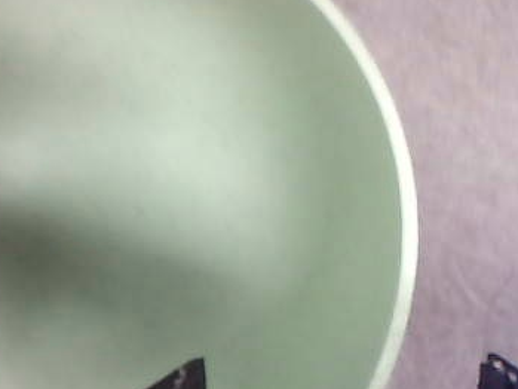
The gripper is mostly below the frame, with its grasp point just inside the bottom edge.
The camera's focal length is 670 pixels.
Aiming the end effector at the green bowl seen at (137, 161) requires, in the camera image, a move up.
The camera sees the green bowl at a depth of 0.22 meters.
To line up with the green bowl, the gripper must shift left.
